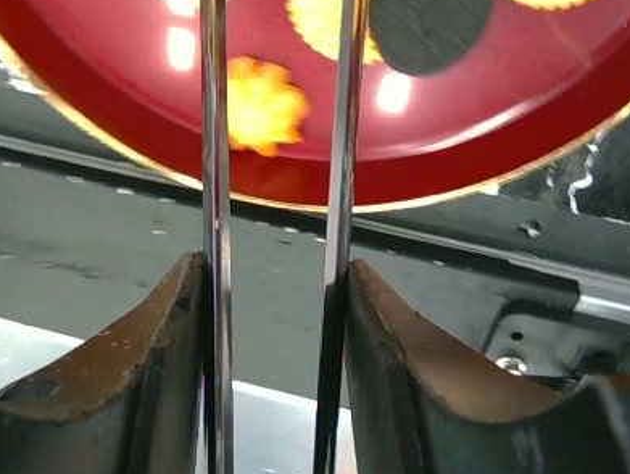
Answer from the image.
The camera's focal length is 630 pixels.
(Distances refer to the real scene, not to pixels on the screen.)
The distance from point 485,120 to point 7,141 is 0.239m.
The photo places point 485,120 at a depth of 0.255m.
Point 476,120 lies at a distance from point 279,137 of about 0.081m.
Along the camera's viewing axis, point 413,387 is 0.080m out.
